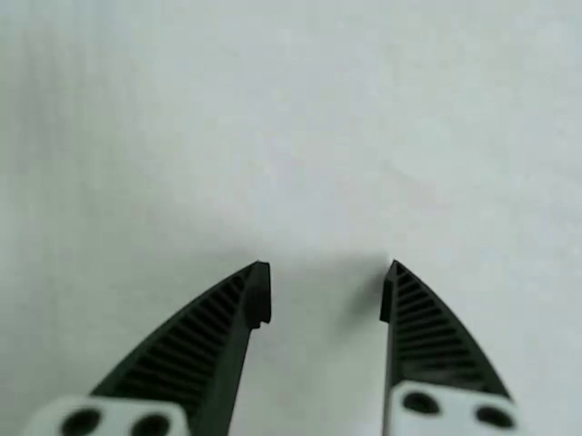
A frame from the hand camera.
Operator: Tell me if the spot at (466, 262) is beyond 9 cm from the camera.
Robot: Yes
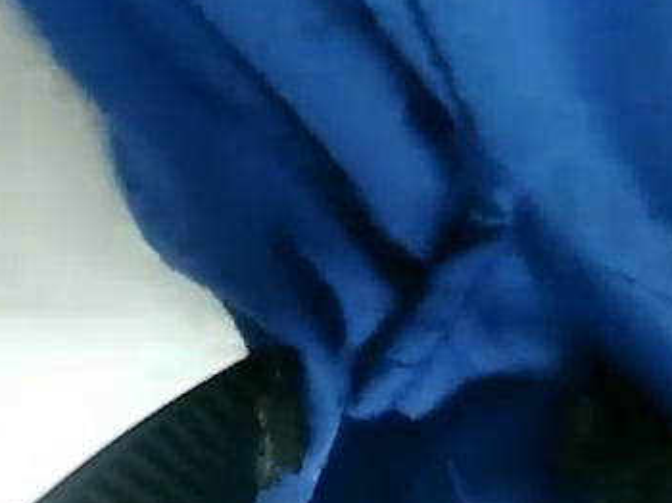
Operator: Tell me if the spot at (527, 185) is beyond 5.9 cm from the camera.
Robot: Yes
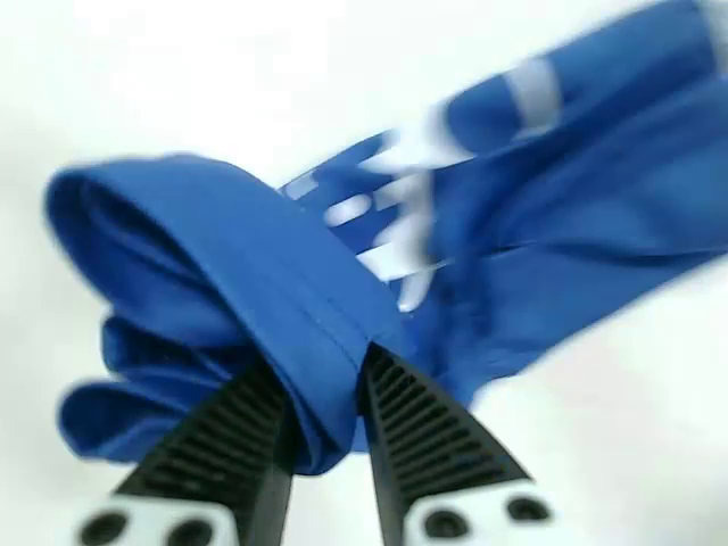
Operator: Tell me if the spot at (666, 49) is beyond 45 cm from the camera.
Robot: No
